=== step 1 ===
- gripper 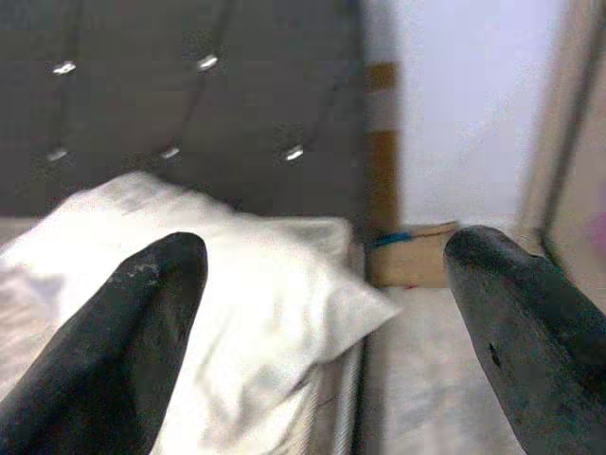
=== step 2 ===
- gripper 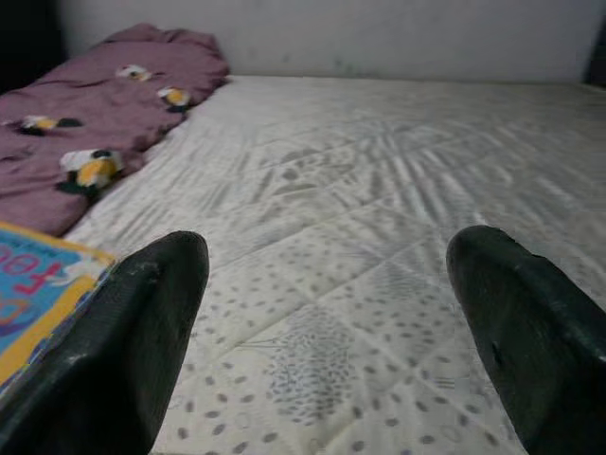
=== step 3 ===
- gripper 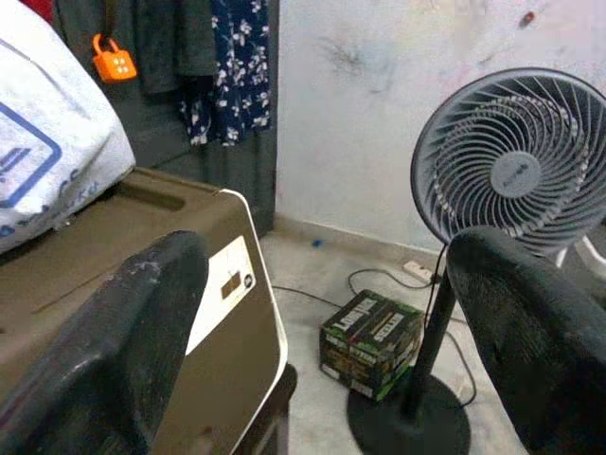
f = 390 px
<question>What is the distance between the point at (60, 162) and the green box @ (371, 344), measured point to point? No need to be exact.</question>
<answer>0.77 m</answer>
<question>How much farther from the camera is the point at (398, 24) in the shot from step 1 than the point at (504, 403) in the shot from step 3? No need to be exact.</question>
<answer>0.87 m</answer>
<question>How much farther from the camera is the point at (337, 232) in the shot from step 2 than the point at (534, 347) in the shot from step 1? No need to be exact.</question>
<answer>0.38 m</answer>
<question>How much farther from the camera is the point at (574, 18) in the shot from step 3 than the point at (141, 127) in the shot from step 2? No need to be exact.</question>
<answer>0.22 m</answer>
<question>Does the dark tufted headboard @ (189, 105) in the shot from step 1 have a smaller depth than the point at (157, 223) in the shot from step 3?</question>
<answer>No</answer>
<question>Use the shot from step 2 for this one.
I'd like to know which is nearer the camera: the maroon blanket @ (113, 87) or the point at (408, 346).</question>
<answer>The point at (408, 346)</answer>
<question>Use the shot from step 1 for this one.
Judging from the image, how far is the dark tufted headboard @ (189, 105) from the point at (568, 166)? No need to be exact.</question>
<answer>0.90 m</answer>
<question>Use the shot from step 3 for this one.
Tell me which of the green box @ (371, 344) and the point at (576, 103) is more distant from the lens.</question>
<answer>The green box @ (371, 344)</answer>
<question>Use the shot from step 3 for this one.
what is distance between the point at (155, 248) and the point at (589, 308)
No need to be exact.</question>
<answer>0.08 m</answer>
